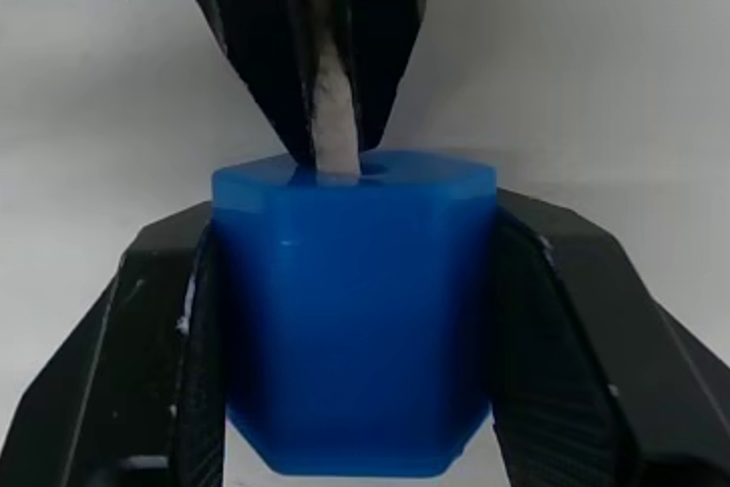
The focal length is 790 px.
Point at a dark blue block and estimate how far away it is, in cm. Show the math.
Location: (352, 306)
Edges: (353, 178), (353, 475)
Apparent size = 475 - 178 = 297 px
True size ≈ 3.1 cm
Depth = focal length · true size / apparent size = 790 · 3.1 / 297 = 8.2 cm
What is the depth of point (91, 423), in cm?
6.1
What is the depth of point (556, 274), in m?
0.070
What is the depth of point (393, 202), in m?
0.075
